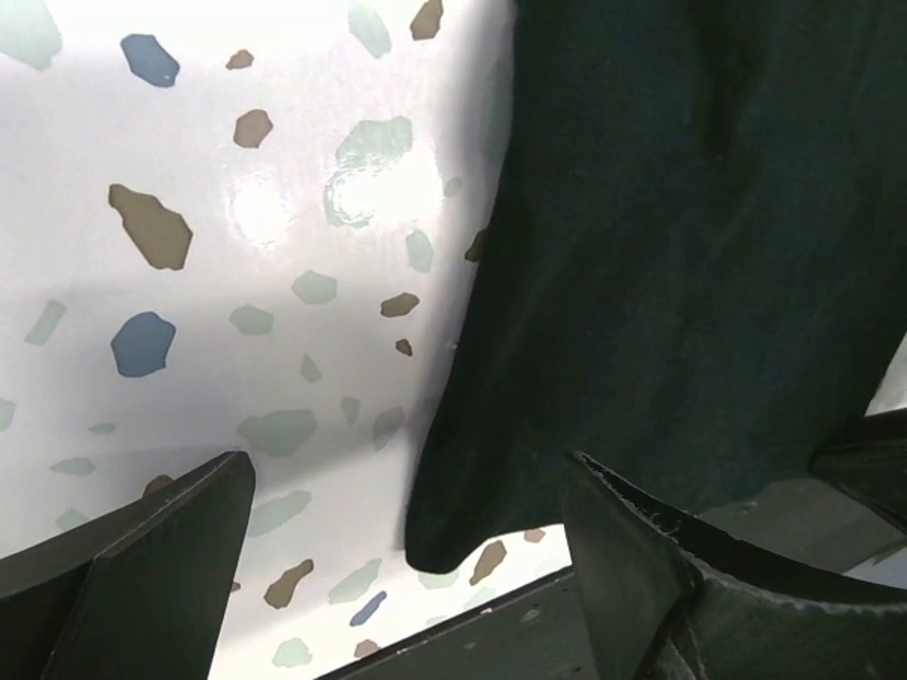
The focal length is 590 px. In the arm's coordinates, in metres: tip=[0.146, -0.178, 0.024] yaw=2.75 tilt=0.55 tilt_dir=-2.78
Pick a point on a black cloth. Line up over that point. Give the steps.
Black cloth: pixel (688, 304)
Going straight down, the gripper lands at: (377, 423)
Offset right in the picture ≈ 0.105 m
Offset up in the picture ≈ 0.022 m
Picture right, in the arm's axes = (cos(yaw), sin(yaw)) = (cos(2.75), sin(2.75)) = (-0.924, 0.382)
Picture up, in the arm's axes = (-sin(yaw), cos(yaw)) = (-0.382, -0.924)
Move = offset right × picture right + offset up × picture up = 0.105 × (-0.924, 0.382) + 0.022 × (-0.382, -0.924) = (-0.105, 0.020) m
Goal = tip + move = (0.146, -0.178) + (-0.105, 0.020) = (0.041, -0.158) m
Length of the move = √((-0.105)² + 0.020²) = 0.107 m
Already lined up (within 0.02 m)? 0.107 ≥ 0.02, so no
